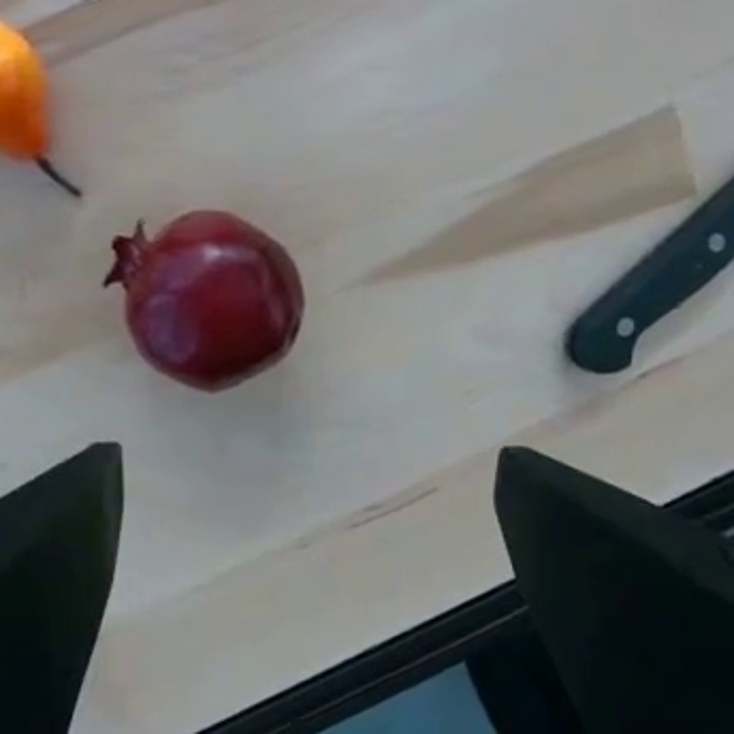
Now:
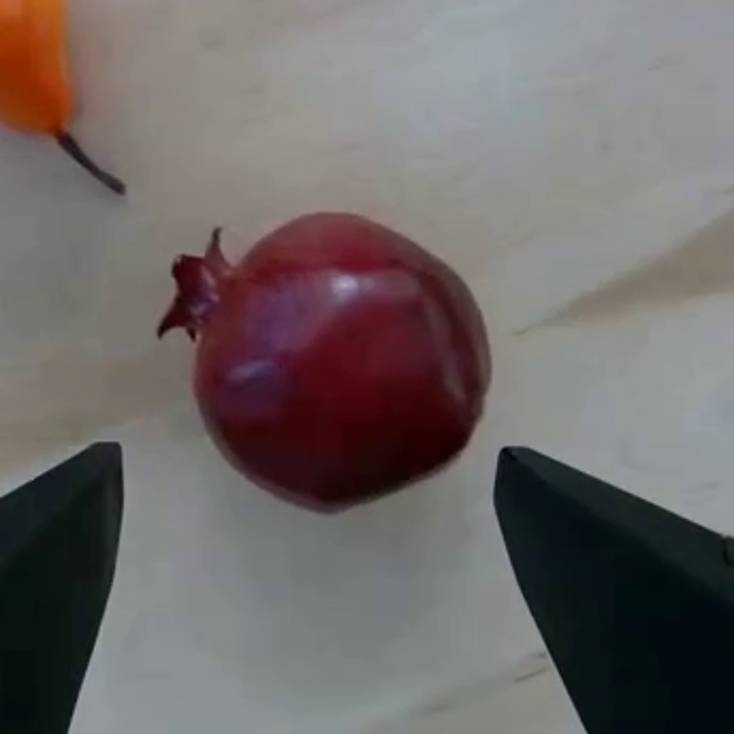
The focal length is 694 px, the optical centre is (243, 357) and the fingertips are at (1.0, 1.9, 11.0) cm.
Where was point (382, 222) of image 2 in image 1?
[239, 216]
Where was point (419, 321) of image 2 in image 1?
[255, 274]
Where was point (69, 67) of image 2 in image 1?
[48, 117]
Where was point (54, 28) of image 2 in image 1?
[39, 97]
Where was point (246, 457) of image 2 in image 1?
[156, 357]
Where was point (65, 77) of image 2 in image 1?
[44, 125]
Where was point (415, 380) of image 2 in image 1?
[250, 309]
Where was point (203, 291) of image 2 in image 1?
[132, 258]
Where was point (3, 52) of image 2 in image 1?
[6, 112]
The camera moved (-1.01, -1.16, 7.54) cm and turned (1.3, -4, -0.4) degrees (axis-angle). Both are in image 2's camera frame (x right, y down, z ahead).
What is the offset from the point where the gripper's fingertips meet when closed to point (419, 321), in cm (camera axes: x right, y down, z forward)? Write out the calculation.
Same point in image 1: (255, 274)
Lens distortion: small
With the camera's turn undone = (255, 274) rotated by (-1.3, 4, 0.4) degrees = (304, 290)
Disparity in x = 304 − 419 = -115 px
Pixels from centre = 304 − 243 = 61 px
Depth = (focal length × move right − pixels from centre × move ahead) / disparity = (694 × (-1.01) − 61 × 7.54) / (-115) = (-700.94 − 459.94) / (-115) = -1160.88 / (-115) = 10.1 cm
Right of the camera = (x − centre x) × depth / focal length = (419 − 243) × 10.1 / 694 = 2.6 cm
Down from the camera = (y − centre y) × depth / focal length = (321 − 357) × 10.1 / 694 = -0.5 cm
Offset = (right, down, depth) − fingertips = (2.6, -0.5, 10.1) − (1.0, 1.9, 11.0) = (1.6, -2.4, -0.9) cm
Is that point where the fingertips would close? no
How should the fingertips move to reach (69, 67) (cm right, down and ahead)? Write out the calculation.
Same point in image 1: (48, 117)
Lens distortion: small
With the camera's turn undone = (48, 117) rotated by (-1.3, 4, 0.4) degrees = (102, 137)
Disparity in y = 137 − 67 = 70 px
Pixels from centre = 137 − 357 = -220 px
Depth = (focal length × move down − pixels from centre × move ahead) / disparity = (694 × (-1.16) − (-220) × 7.54) / 70 = (-805.04 − (-1658.8)) / 70 = 853.76 / 70 = 12.2 cm
Right of the camera = (x − centre x) × depth / focal length = (69 − 243) × 12.2 / 694 = -3.1 cm
Down from the camera = (y − centre y) × depth / focal length = (67 − 357) × 12.2 / 694 = -5.1 cm
Offset = (right, down, depth) − fingertips = (-3.1, -5.1, 12.2) − (1.0, 1.9, 11.0) = (-4.1, -7.0, 1.2) cm
Is that point where the fingertips would close? no
